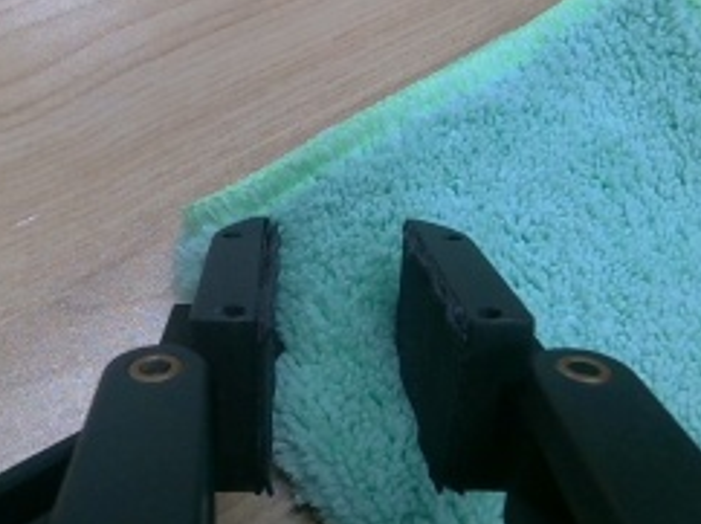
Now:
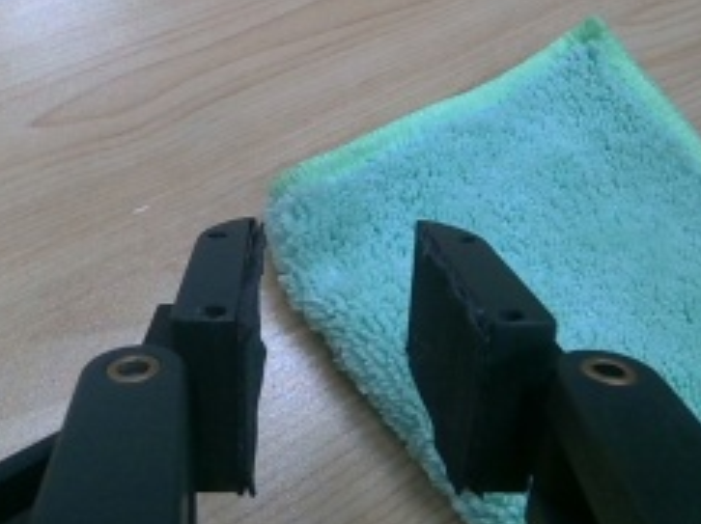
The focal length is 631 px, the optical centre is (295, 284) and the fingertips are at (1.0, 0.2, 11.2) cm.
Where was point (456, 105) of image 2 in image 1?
[456, 76]
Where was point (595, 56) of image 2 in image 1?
out of view
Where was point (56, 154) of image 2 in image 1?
out of view
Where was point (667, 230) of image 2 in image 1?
out of view
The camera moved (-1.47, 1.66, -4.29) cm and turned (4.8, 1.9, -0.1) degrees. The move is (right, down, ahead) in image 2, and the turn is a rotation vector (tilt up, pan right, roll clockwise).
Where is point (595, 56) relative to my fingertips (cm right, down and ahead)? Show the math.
Same point in image 1: out of view, so can't triangulate
Estimated depth ≈ 19.2 cm
Right of the camera = (x − centre x) × depth ÷ focal length = (595 − 295) × 19.2 ÷ 631 = 9.1 cm
Down from the camera = (y − centre y) × depth ÷ focal length = (56 − 284) × 19.2 ÷ 631 = -6.9 cm
From the fingertips = (right, down, depth) − fingertips = (9.1, -6.9, 19.2) − (1.0, 0.2, 11.2) = (8.1, -7.1, 8.0) cm
Would closing now pinch that exact spot? no
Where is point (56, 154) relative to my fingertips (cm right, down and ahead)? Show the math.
Same point in image 1: out of view, so can't triangulate
Estimated depth ≈ 16.0 cm
Right of the camera = (x − centre x) × depth ÷ focal length = (56 − 295) × 16.0 ÷ 631 = -6.1 cm
Down from the camera = (y − centre y) × depth ÷ focal length = (154 − 284) × 16.0 ÷ 631 = -3.3 cm
From the fingertips = (right, down, depth) − fingertips = (-6.1, -3.3, 16.0) − (1.0, 0.2, 11.2) = (-7.1, -3.5, 4.8) cm
Would closing now pinch that exact spot? no
